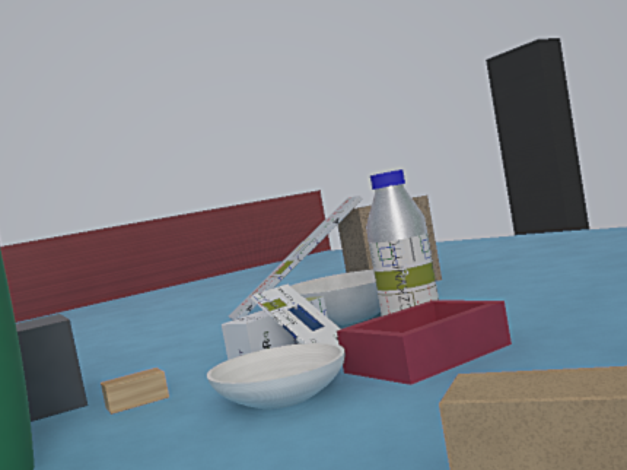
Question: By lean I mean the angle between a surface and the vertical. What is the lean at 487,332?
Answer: 0°

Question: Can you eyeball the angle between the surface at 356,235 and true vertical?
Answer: 1°

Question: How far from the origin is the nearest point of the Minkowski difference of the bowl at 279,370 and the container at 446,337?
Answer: 0.5 inches

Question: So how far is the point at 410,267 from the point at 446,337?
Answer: 4.6 inches

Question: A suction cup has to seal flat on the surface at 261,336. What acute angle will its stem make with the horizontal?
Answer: 0°

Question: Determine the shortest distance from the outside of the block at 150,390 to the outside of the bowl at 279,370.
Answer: 2.4 inches

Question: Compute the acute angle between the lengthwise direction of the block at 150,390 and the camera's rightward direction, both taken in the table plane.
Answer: 28°

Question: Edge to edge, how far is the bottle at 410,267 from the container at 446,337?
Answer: 0.6 inches

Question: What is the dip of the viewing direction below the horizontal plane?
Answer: 2°

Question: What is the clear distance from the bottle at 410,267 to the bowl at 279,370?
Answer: 4.3 inches

